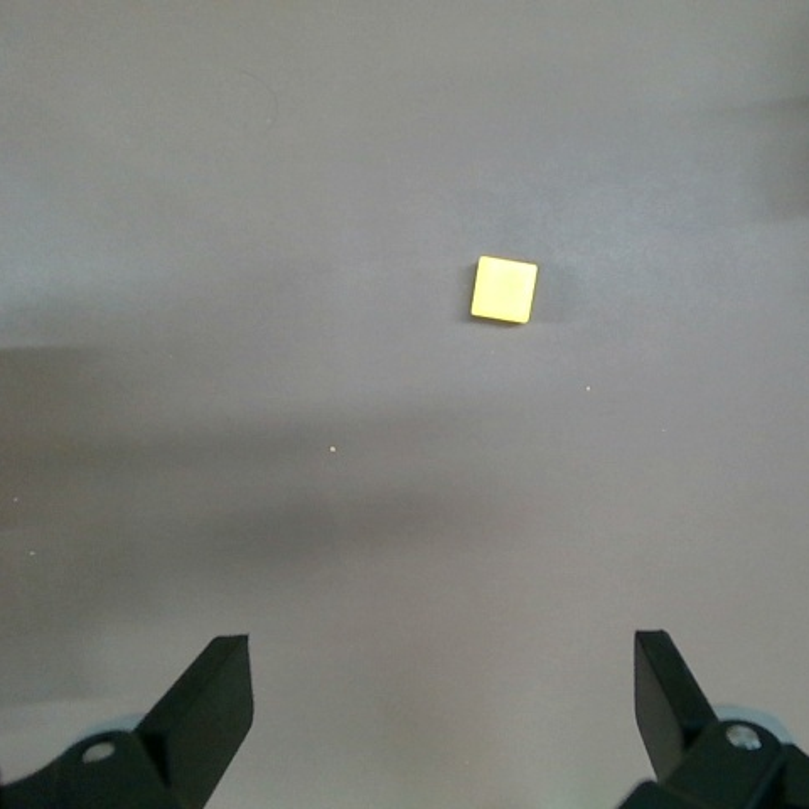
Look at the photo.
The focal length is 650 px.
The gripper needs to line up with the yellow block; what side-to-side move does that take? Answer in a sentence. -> The lateral offset of the yellow block from the gripper fingertips is 2.8 cm right.
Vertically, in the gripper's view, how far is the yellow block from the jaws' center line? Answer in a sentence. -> In the wrist camera image, the vertical offset of the yellow block from the gripper's pointing line is 11.9 cm up.
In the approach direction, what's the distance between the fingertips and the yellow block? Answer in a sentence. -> Only counting the approach direction, the yellow block is forward of the fingertip plane by 39.5 cm.
